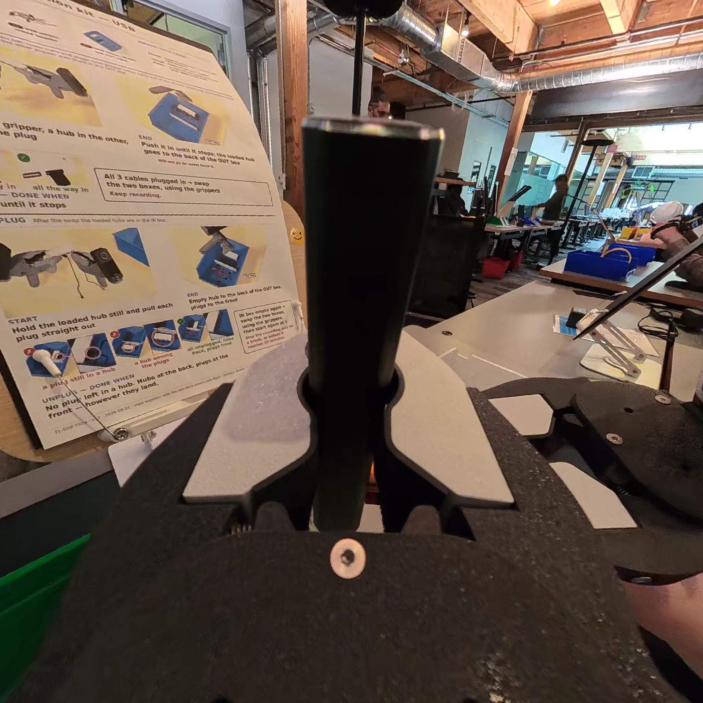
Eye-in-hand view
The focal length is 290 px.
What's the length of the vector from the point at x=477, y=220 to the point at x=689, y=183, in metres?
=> 6.07
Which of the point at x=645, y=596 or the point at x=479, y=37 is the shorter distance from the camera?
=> point at x=645, y=596
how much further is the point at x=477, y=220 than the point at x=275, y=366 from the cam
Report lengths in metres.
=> 1.41
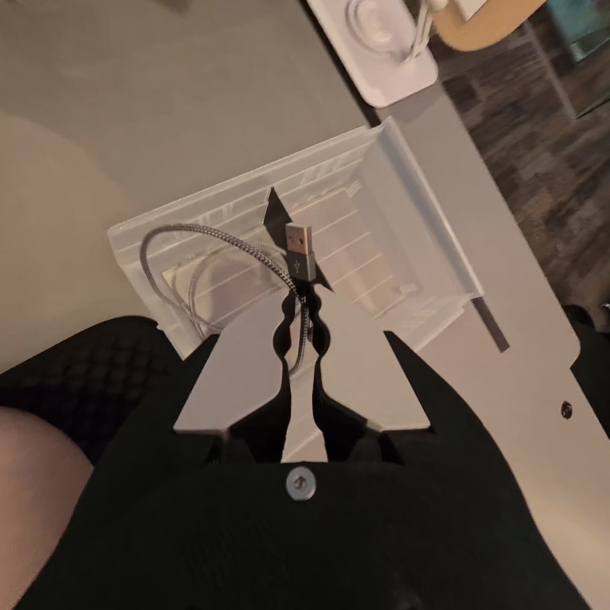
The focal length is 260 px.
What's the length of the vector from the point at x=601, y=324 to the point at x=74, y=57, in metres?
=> 2.64
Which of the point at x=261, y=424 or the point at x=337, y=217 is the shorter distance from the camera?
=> point at x=261, y=424
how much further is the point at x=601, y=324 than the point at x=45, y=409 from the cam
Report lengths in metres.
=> 1.47
